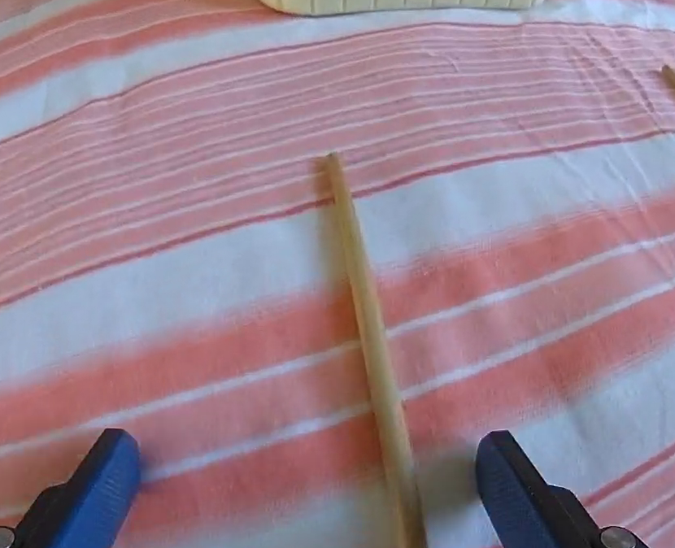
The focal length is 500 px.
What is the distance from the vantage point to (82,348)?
4.79 inches

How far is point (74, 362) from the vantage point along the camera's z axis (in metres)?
0.120

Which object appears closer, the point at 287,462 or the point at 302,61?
the point at 287,462

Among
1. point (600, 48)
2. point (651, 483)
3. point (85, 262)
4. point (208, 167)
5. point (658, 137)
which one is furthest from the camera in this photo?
point (600, 48)

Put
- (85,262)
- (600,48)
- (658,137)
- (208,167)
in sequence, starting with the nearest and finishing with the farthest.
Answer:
(85,262)
(208,167)
(658,137)
(600,48)

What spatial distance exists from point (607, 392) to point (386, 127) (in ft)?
0.364

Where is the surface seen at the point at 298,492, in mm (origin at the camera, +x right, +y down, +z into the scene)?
(-8, 50, 108)

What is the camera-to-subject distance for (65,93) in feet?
0.569

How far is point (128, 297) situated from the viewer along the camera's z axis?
0.427 feet

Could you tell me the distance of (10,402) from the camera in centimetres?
11.2

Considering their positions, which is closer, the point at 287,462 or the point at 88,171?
the point at 287,462

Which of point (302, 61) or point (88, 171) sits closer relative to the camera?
point (88, 171)

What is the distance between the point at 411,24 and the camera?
0.203m

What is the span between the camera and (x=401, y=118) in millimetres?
171

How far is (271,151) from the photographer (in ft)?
0.524

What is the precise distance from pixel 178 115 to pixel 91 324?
0.272ft

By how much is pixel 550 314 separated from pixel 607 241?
0.039 metres

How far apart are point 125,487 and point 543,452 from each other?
0.334 feet

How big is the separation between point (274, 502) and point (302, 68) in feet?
0.501

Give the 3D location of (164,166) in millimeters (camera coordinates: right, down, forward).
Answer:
(-56, -36, 155)

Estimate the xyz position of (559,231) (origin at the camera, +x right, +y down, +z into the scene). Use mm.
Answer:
(72, -14, 151)

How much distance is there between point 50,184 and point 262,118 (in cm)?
7.7

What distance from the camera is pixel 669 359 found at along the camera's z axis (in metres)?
0.129
